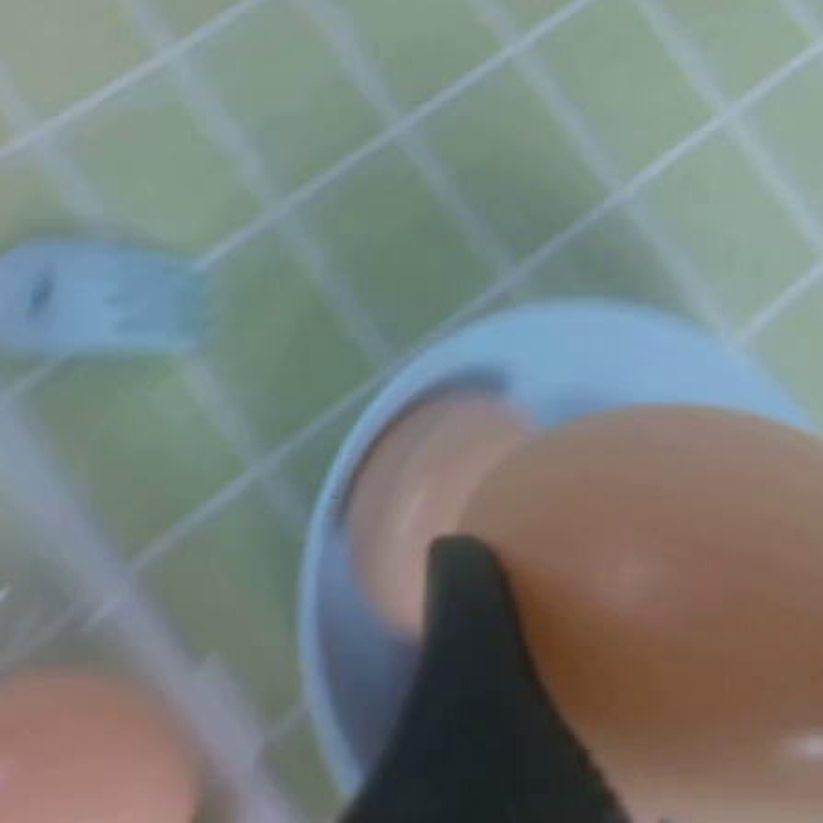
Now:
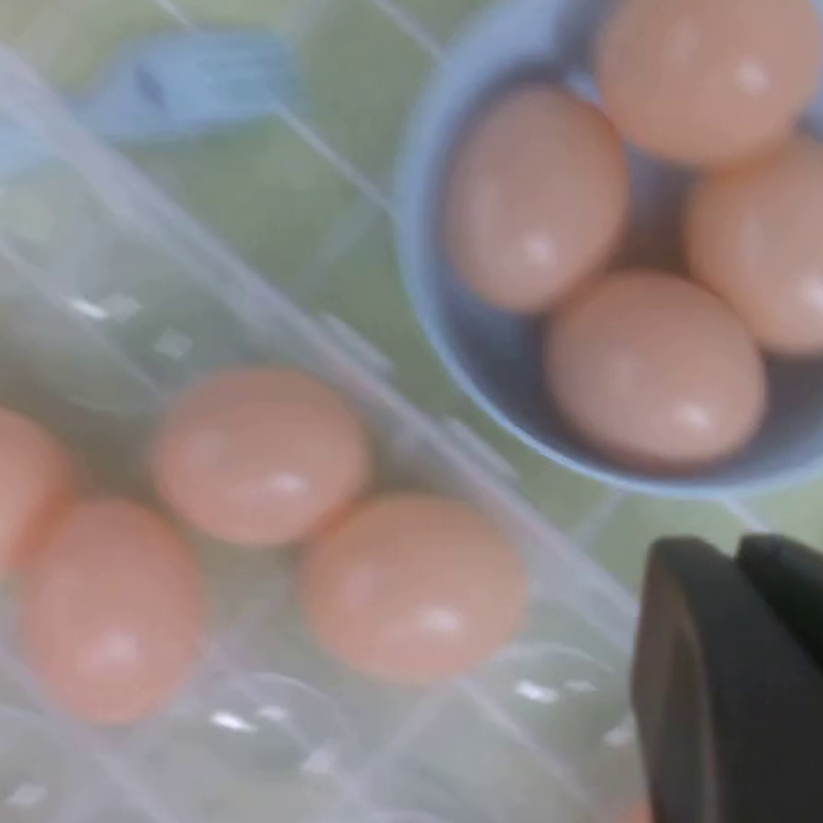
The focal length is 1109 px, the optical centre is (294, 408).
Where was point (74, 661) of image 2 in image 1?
out of view
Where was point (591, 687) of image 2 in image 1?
out of view
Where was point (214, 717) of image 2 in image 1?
out of view
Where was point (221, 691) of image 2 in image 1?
out of view
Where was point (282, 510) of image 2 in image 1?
out of view
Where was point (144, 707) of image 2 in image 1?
out of view
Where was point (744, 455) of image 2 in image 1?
out of view
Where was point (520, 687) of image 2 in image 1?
out of view
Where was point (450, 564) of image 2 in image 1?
out of view
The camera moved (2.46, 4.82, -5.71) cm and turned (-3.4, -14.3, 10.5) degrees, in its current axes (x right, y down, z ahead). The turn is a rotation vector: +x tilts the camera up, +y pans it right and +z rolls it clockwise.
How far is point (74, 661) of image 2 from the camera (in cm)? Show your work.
In image 1: out of view, so can't triangulate
Depth by eye: about 27.5 cm
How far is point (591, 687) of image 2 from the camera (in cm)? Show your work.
In image 1: out of view, so can't triangulate
Depth by eye: about 29.6 cm
